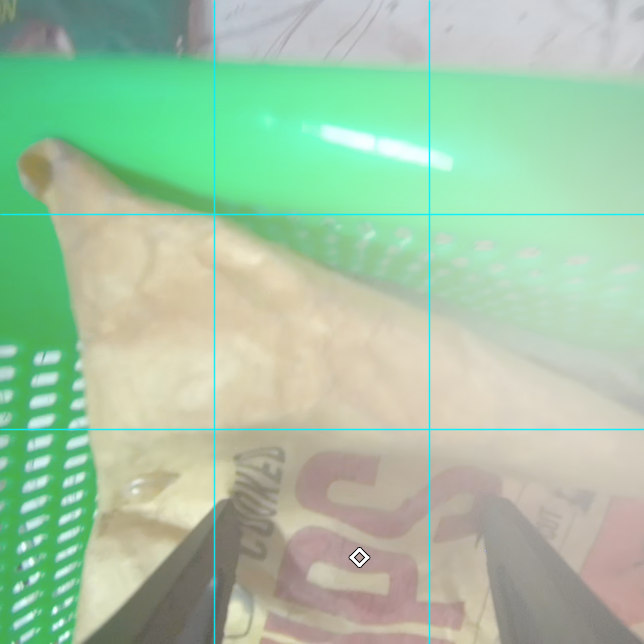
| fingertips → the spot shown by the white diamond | 14 mm. |
